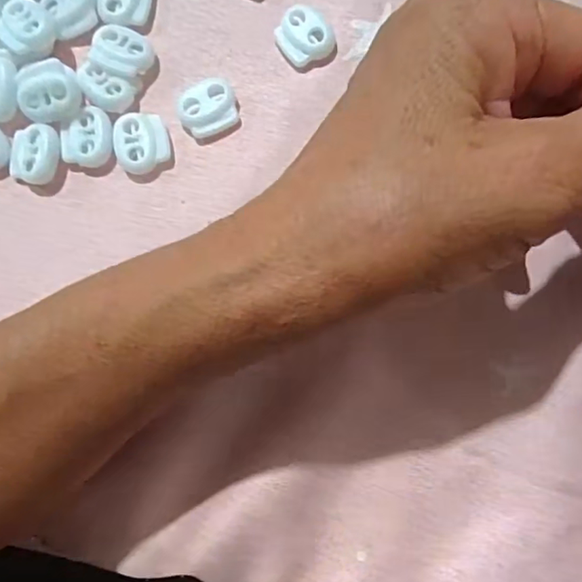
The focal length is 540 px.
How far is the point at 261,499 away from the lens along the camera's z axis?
17.7 centimetres

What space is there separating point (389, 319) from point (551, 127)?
0.086m

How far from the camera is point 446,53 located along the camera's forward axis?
0.396ft

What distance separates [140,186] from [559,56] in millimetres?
142

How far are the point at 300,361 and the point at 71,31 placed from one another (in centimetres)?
14.8

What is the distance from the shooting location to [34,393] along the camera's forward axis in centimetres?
13.1

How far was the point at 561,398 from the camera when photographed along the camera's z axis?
0.582 feet

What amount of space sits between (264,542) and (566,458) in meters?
0.105

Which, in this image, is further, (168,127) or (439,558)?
(168,127)

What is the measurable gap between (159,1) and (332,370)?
0.503ft

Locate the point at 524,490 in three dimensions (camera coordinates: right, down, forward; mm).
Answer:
(78, 67, 174)

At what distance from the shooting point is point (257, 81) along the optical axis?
0.204 m

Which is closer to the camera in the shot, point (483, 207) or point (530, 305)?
point (483, 207)

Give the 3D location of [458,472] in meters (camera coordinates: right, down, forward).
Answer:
(0.057, 0.062, 0.179)

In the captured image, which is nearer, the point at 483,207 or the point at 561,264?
the point at 483,207

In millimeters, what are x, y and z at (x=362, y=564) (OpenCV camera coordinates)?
(24, 92, 177)

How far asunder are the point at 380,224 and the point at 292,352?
8.3 centimetres

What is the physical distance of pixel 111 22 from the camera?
0.671 ft

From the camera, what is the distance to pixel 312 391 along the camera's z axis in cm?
18.4

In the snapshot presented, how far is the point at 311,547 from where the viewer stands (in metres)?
0.178

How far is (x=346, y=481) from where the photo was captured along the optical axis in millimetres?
181
